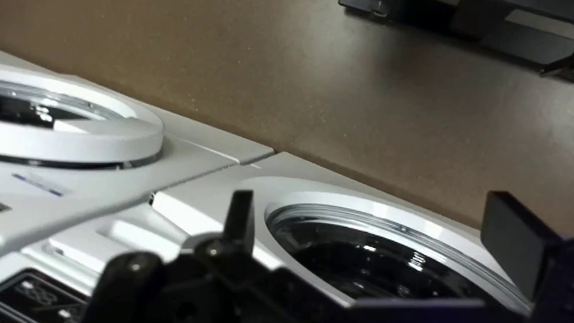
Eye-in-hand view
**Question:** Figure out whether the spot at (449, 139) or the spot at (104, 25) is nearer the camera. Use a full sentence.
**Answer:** Of the spot at (104, 25) and the spot at (449, 139), the one in front from the camera's view is the spot at (449, 139).

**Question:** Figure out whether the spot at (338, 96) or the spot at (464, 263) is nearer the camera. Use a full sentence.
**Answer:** Of the spot at (464, 263) and the spot at (338, 96), the one in front from the camera's view is the spot at (464, 263).

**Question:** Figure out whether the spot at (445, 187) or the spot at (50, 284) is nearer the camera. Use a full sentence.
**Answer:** Of the spot at (50, 284) and the spot at (445, 187), the one in front from the camera's view is the spot at (50, 284).

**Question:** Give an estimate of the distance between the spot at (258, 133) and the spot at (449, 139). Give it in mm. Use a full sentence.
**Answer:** The distance separating the spot at (258, 133) and the spot at (449, 139) is roughly 495 mm.

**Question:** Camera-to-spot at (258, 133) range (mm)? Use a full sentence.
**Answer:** From the lens, the spot at (258, 133) is about 1181 mm away.

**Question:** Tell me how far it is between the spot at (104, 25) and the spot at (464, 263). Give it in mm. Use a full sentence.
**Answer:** The real-world distance between the spot at (104, 25) and the spot at (464, 263) is approximately 1154 mm.

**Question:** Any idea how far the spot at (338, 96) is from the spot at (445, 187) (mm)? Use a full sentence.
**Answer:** Going straight from the spot at (338, 96) to the spot at (445, 187) covers 354 mm.

